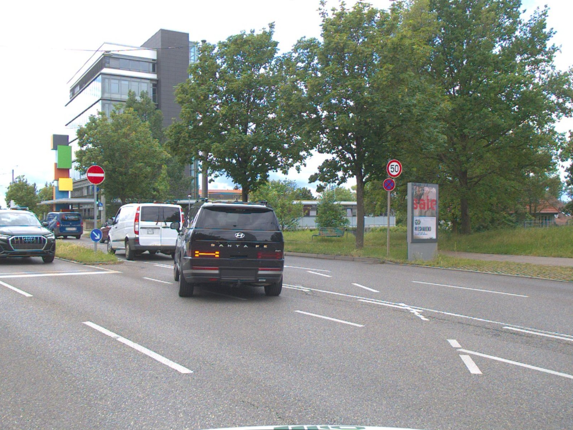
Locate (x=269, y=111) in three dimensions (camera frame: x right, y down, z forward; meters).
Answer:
(-0.80, -4.54, 26.60)

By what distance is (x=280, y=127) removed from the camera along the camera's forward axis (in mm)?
26222

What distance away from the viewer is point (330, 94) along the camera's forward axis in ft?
70.9

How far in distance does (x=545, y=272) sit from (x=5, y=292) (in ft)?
44.8

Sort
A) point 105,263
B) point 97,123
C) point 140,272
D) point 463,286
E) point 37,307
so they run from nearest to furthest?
point 37,307, point 463,286, point 140,272, point 105,263, point 97,123

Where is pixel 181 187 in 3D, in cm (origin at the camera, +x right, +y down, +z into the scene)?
(-1228, -306, 6777)

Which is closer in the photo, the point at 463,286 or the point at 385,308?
the point at 385,308

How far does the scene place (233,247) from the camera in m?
9.15

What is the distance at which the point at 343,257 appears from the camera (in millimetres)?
21039

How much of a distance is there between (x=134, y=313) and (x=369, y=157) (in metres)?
15.2

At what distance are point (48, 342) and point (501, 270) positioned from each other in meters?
13.4

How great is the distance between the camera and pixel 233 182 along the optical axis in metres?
28.4

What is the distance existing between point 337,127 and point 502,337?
14.0 m

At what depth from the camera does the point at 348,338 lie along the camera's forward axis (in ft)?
23.3

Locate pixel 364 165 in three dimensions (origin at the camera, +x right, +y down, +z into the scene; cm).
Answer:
(304, -185, 2246)

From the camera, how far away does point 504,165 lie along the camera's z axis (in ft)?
83.6

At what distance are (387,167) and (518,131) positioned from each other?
8.22 meters

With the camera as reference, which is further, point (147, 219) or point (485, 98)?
point (485, 98)

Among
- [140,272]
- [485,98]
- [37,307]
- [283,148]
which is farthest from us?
[283,148]

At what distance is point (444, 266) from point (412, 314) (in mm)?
9355

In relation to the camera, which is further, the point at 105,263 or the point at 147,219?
the point at 147,219

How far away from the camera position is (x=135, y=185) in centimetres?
4199

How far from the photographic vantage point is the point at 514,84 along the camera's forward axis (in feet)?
80.9
